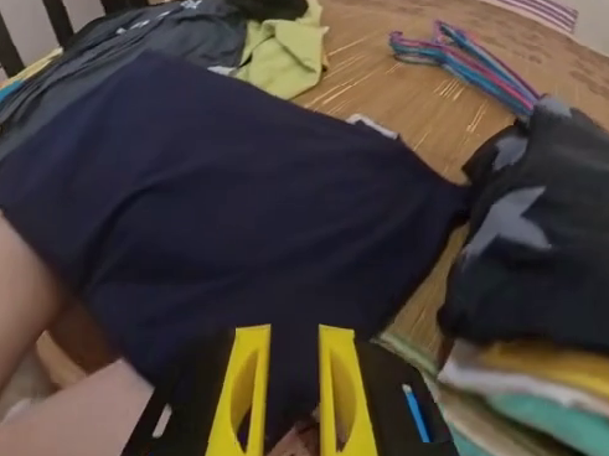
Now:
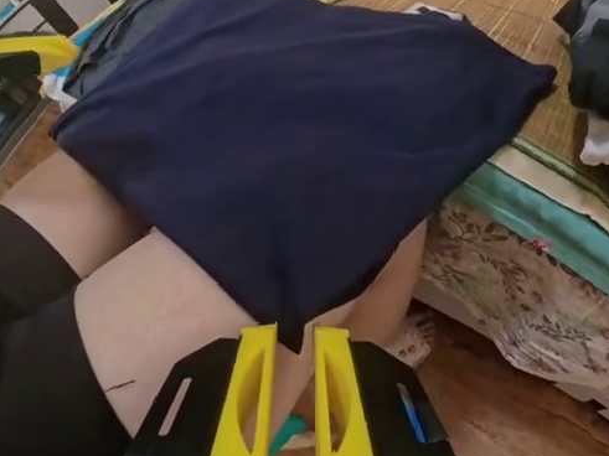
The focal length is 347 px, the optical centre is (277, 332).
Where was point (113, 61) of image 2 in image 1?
[17, 139]
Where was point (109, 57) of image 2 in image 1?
[14, 134]
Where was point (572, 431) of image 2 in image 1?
out of view
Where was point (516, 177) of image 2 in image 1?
hidden
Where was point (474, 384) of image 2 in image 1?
out of view
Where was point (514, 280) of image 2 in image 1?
hidden
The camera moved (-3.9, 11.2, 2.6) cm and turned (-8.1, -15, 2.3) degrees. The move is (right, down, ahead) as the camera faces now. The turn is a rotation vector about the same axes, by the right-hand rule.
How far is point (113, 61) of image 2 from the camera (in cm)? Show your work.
Match in image 1: (17, 139)
Lens distortion: too large to triangulate
Depth by eye ≈ 48.4 cm
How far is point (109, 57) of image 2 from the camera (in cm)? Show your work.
Match in image 1: (14, 134)
Lens distortion: too large to triangulate
Depth by eye ≈ 49.0 cm
